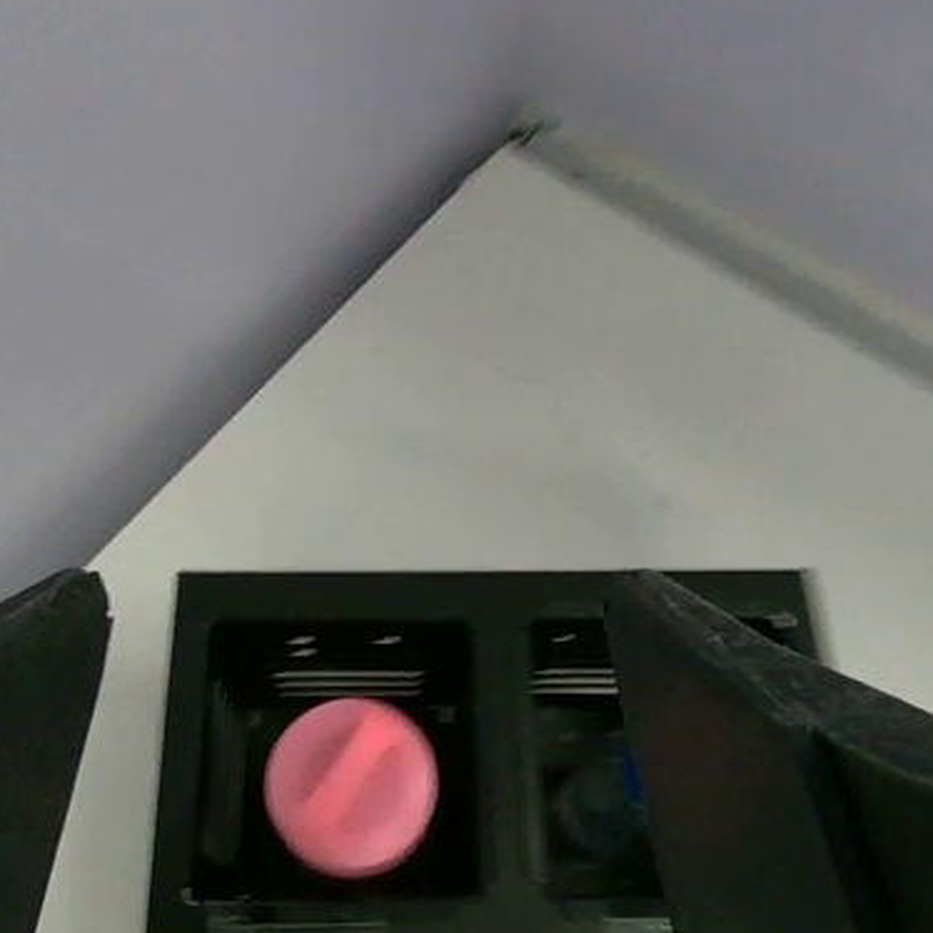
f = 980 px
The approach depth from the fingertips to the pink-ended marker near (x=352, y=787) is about 1.0 cm.
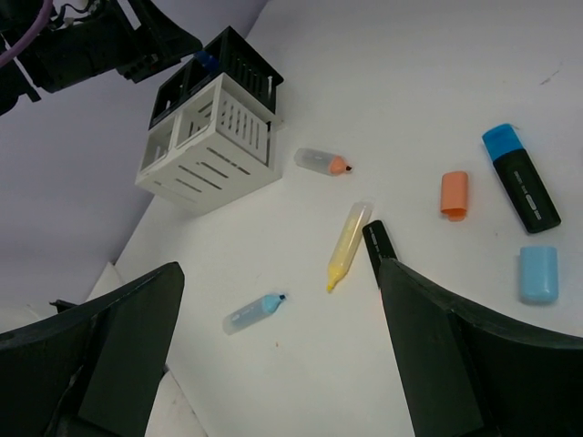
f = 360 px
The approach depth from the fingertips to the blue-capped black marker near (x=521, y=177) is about 13.6 cm.
